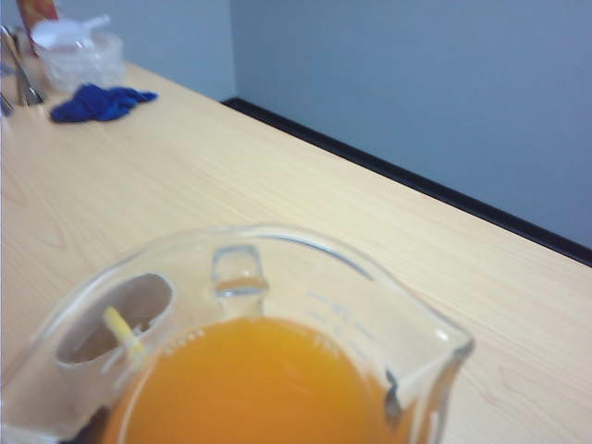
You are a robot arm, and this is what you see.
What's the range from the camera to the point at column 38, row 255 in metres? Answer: 0.457 m
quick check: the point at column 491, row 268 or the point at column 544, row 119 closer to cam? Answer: The point at column 491, row 268
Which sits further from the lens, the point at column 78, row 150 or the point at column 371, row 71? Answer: The point at column 371, row 71
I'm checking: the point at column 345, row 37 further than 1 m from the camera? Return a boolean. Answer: True
